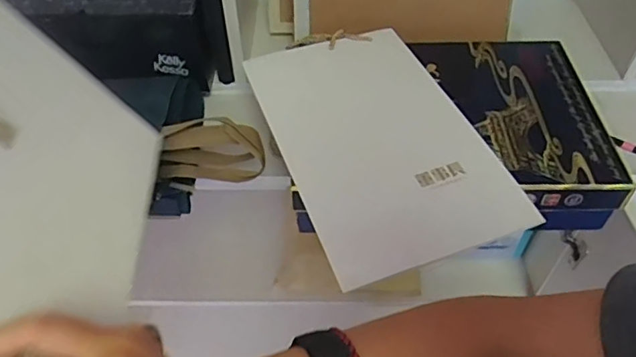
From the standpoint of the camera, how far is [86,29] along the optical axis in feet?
2.214

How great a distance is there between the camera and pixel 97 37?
68.5 cm

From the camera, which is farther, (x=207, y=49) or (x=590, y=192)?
(x=207, y=49)

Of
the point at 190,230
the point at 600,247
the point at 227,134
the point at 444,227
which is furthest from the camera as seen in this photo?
the point at 190,230

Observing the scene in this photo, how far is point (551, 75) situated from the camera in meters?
0.679

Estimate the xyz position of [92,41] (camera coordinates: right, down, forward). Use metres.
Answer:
(-0.300, -0.183, 0.688)

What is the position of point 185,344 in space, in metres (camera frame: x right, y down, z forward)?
(-0.258, 0.322, 1.002)

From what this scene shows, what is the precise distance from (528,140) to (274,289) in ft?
1.938

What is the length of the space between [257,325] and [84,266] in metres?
0.688

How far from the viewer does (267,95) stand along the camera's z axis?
634mm

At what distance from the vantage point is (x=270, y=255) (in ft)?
3.285

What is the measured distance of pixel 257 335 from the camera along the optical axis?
3.308 ft

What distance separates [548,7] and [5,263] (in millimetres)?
838

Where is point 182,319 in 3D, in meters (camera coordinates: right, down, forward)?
(-0.264, 0.275, 1.005)

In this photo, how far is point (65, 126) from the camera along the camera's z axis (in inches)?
14.85

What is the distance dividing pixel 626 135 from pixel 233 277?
0.738 metres

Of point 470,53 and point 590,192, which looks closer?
point 590,192

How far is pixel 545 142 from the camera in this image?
0.598 metres

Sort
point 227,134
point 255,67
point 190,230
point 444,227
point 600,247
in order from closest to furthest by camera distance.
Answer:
point 444,227 < point 227,134 < point 255,67 < point 600,247 < point 190,230

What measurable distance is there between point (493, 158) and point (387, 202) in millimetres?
138

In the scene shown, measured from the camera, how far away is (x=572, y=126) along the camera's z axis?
0.612 m

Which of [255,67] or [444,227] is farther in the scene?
[255,67]

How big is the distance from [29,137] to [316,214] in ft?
0.899
